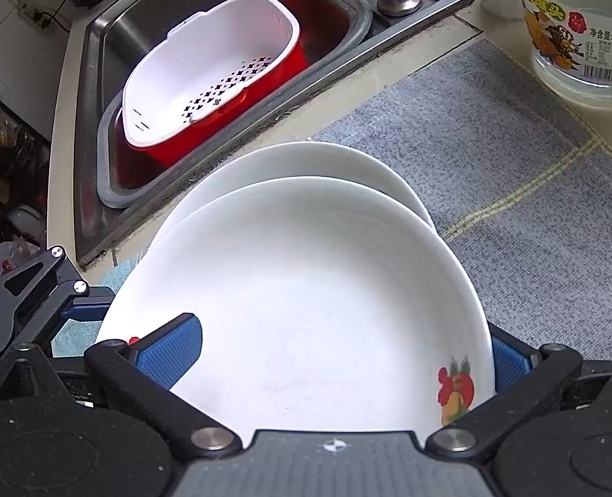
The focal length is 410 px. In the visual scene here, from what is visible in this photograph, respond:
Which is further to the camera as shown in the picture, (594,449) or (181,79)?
(181,79)

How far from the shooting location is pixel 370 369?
5.70 inches

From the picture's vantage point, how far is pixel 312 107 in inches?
11.75

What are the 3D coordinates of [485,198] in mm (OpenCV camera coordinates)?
(101, -28, 214)

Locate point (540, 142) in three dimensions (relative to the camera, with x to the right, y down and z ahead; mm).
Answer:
(139, -62, 210)

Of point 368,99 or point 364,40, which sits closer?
point 368,99

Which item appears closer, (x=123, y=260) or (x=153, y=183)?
(x=123, y=260)

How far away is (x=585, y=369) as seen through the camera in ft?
0.258

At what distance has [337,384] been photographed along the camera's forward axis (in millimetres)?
149

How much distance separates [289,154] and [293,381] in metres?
0.112

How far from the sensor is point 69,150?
0.447 metres

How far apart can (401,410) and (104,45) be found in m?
0.772

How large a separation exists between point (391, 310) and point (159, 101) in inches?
16.14

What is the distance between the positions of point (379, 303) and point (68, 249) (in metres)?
0.336

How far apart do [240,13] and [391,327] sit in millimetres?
427

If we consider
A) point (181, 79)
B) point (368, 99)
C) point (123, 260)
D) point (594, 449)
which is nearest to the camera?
point (594, 449)

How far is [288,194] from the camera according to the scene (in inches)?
6.39

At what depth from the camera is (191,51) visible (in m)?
0.444

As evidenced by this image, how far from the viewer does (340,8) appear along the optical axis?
35.7cm

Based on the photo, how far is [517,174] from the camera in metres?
0.211

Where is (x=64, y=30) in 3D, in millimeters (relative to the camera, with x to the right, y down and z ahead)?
(-968, -828, 1238)

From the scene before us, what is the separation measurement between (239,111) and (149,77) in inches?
7.40

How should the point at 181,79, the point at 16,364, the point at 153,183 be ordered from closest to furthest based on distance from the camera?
the point at 16,364, the point at 153,183, the point at 181,79
